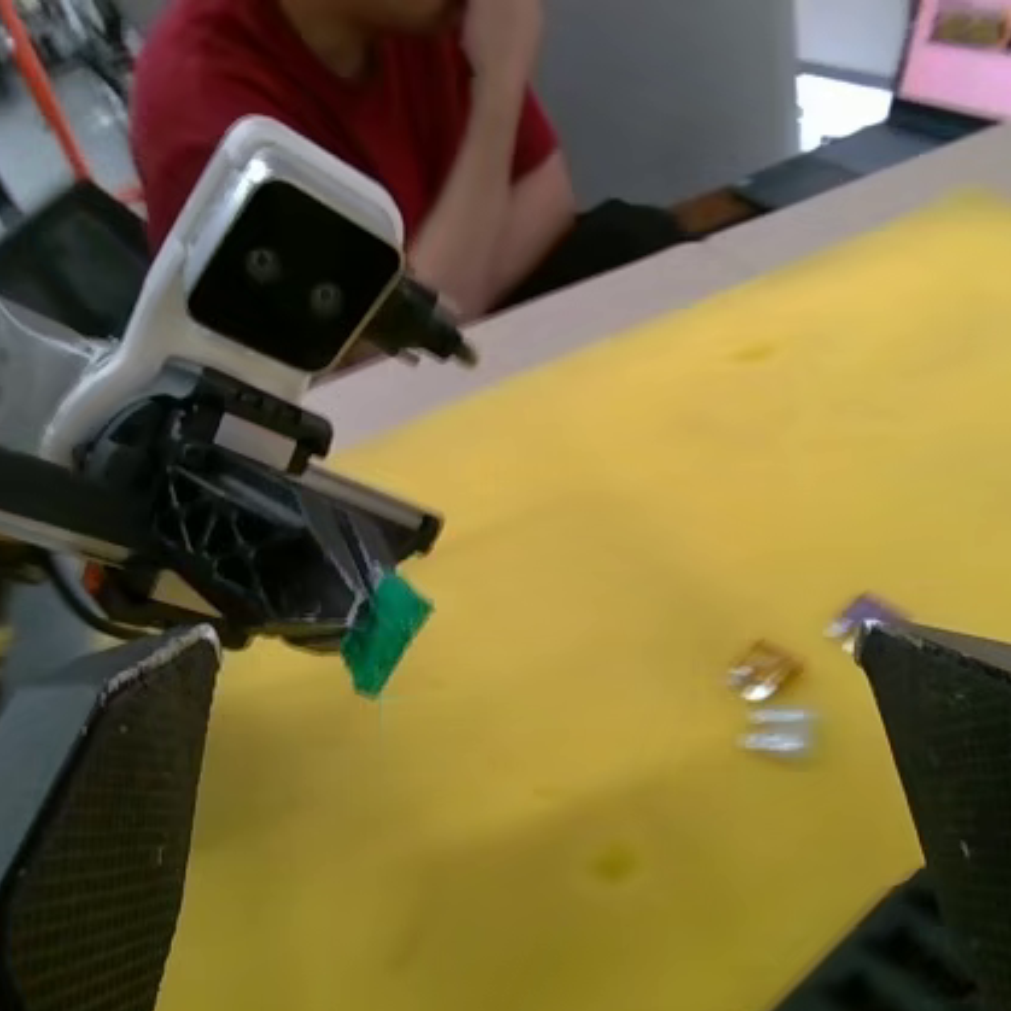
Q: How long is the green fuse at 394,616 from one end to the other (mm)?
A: It's about 17 mm long.
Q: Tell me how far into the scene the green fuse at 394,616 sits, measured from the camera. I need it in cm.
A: Maybe 14.3 cm.
